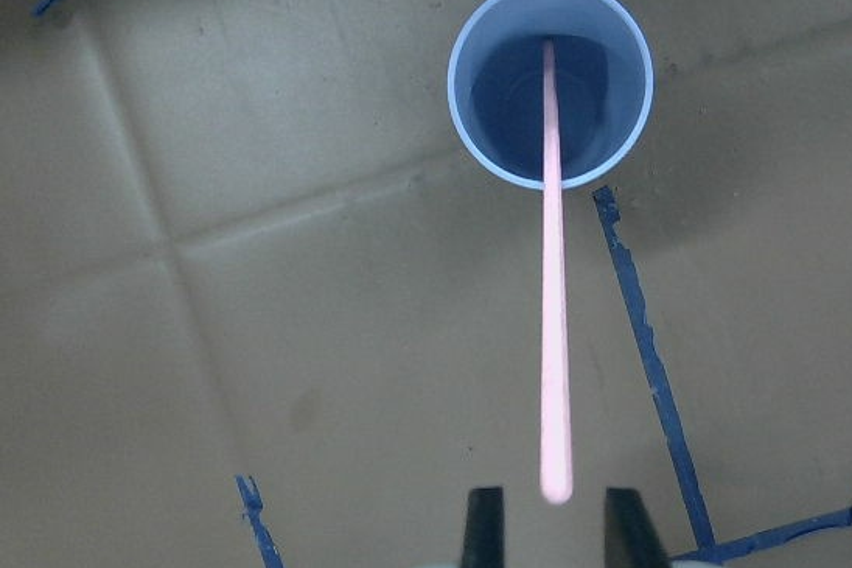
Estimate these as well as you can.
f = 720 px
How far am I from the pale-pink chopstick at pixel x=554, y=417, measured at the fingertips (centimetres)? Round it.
3
